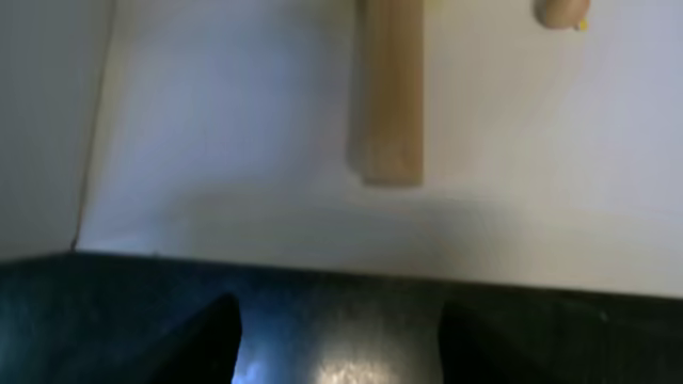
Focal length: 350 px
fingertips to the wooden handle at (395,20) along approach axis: 2.9 centimeters.
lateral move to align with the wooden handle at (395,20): Right: 1.4 centimeters.
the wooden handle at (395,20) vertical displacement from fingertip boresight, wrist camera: Up: 7.1 centimeters.
